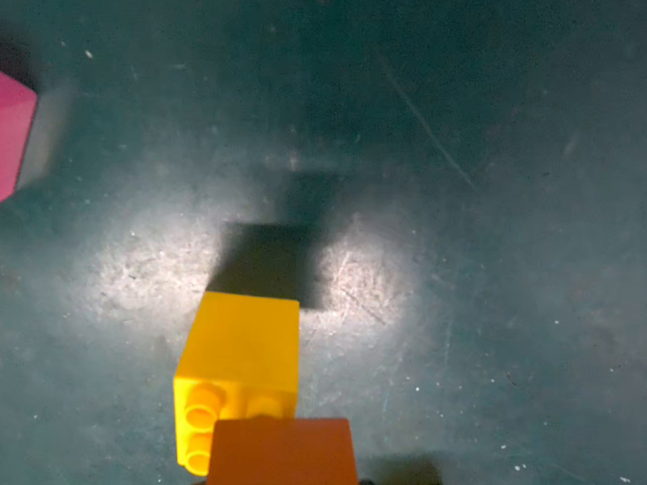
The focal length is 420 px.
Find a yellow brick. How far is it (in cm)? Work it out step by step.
Location: (238, 366)
Edges: (174, 383), (297, 385)
Span in pixels = sqrt((297 - 174)^2 + (385 - 383)^2) = 123 px
Physical span ≈ 3.1 cm
Depth = focal length * physical span / span in pixels = 420 * 3.1 / 123 = 10.6 cm
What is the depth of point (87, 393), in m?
0.168
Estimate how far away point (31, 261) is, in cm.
14.1
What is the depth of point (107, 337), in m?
0.154
